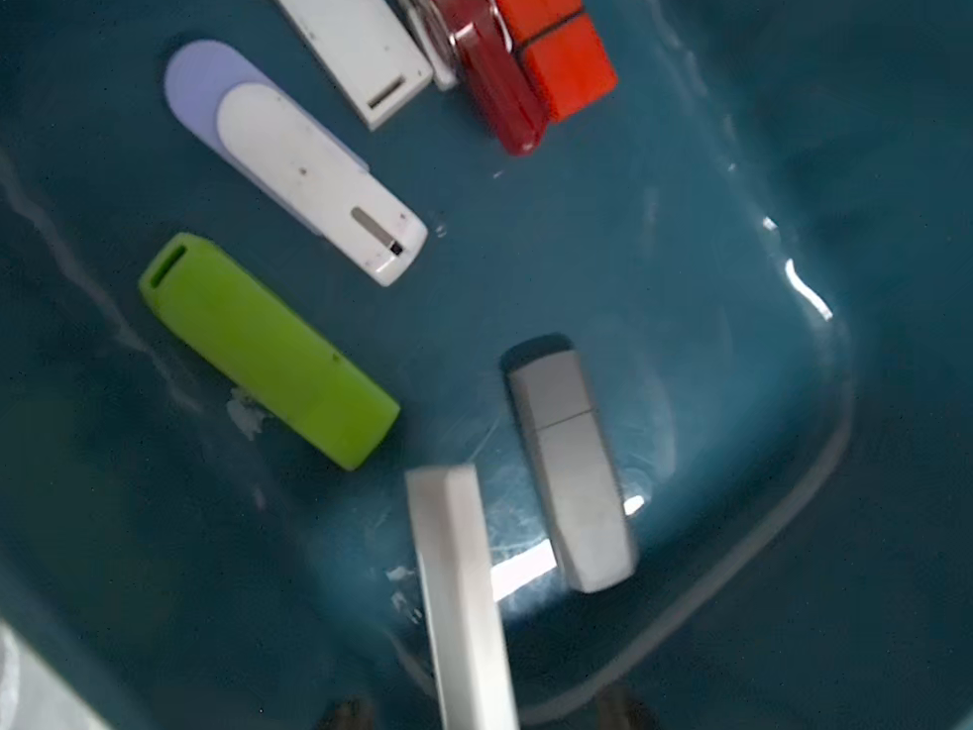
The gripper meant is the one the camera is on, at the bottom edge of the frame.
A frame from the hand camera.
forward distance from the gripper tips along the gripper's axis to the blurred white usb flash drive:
3 cm
